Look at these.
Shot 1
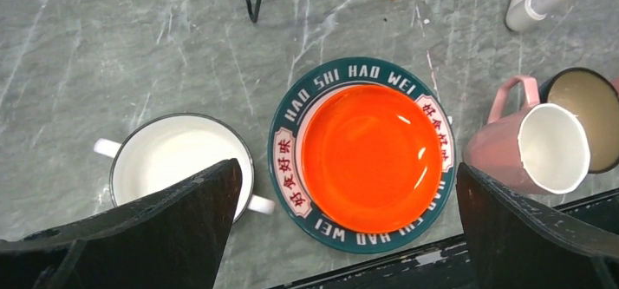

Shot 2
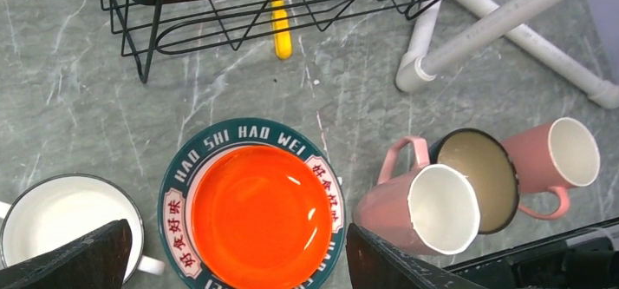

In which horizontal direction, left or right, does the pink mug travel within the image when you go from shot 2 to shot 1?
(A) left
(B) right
B

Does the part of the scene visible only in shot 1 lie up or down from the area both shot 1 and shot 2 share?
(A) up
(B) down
B

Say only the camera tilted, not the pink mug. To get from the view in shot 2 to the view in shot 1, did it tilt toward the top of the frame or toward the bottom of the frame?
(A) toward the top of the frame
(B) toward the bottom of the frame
B

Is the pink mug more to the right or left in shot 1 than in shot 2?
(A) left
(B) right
B

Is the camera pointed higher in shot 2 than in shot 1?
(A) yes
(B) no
A

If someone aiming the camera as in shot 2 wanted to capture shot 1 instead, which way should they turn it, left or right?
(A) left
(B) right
A

